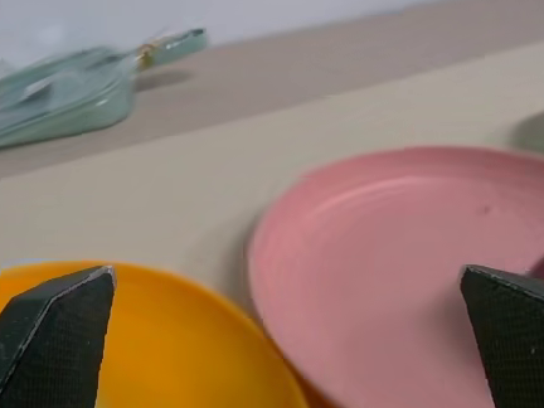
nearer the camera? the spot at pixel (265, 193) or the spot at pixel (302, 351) spot at pixel (302, 351)
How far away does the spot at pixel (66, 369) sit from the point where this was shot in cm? 7.3
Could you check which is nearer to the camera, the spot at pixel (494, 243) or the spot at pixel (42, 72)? spot at pixel (494, 243)
